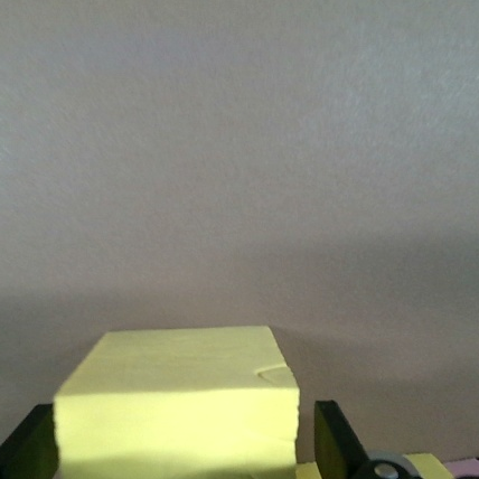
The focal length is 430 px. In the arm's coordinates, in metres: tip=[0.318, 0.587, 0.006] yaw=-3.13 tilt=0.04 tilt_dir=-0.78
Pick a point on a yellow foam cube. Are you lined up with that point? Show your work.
Yellow foam cube: pixel (177, 423)
Spot straight below the gripper: (188, 407)
Offset right in the image ≈ 0.001 m
Offset up in the image ≈ 0.019 m (measured in the arm's xy plane; from this camera angle, the point appears below the landing spot)
Image right, in the arm's axes = (cos(yaw), sin(yaw)) = (cos(-3.13), sin(-3.13)) = (-1.000, -0.012)
Image up, in the arm's axes = (-sin(yaw), cos(yaw)) = (0.012, -1.000)
Move = offset right · image right + offset up · image up = 0.001 · (-1.000, -0.012) + 0.019 · (0.012, -1.000) = (-0.001, -0.019) m
Target = tip + move = (0.318, 0.587) + (-0.001, -0.019) = (0.317, 0.568) m
Length of the move = √((-0.001)² + (-0.019)²) = 0.019 m
Lined up (within 0.02 m)? 0.019 < 0.02, so yes
